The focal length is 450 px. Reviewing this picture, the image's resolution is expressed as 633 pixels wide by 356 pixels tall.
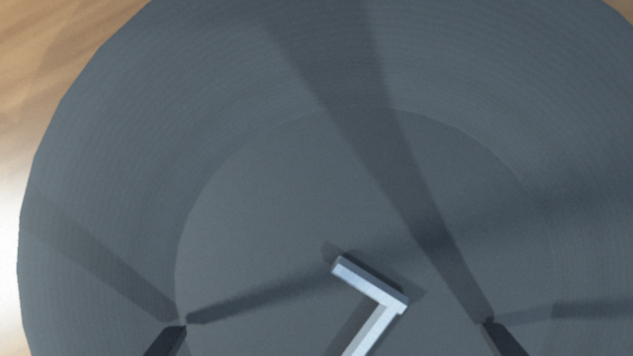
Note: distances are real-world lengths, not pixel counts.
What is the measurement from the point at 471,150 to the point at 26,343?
188mm

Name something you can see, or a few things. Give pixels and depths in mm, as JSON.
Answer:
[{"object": "plate", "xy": [329, 161], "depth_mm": 157}]

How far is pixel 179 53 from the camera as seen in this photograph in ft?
0.466

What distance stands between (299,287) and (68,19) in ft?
0.407

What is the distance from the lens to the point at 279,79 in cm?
14.7

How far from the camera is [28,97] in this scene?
6.35 inches

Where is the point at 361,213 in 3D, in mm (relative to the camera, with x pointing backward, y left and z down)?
(-160, -16, 12)

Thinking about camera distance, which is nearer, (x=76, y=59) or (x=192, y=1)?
(x=192, y=1)

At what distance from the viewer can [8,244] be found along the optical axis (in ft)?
0.569

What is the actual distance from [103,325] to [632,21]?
0.691 feet

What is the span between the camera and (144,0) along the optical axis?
0.153 m

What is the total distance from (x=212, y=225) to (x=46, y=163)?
0.189ft

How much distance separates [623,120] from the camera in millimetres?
140

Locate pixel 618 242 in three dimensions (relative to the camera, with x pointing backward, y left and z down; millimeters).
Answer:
(-152, -102, 22)

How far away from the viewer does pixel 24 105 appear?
162 millimetres

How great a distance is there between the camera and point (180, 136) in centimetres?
15.2
